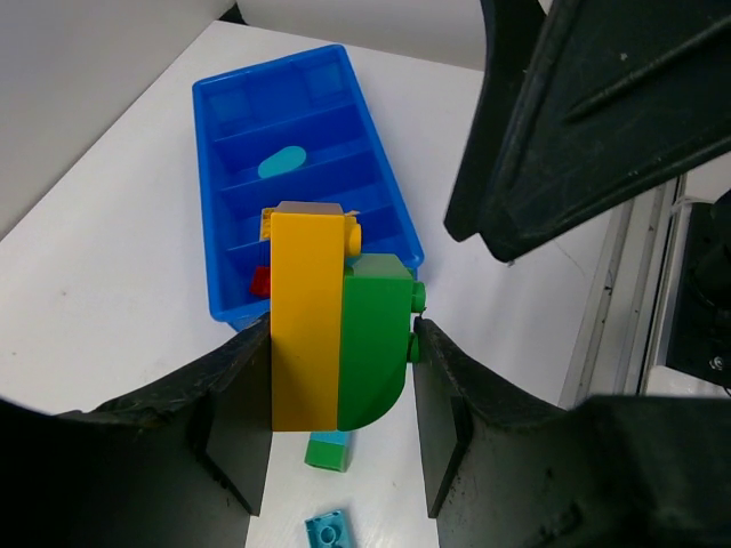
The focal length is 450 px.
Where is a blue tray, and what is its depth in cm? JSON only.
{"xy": [300, 99], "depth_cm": 61.2}
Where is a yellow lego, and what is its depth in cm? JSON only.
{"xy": [313, 236], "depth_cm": 11.7}
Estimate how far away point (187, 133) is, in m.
0.645
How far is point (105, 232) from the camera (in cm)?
57.2
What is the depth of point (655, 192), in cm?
52.0
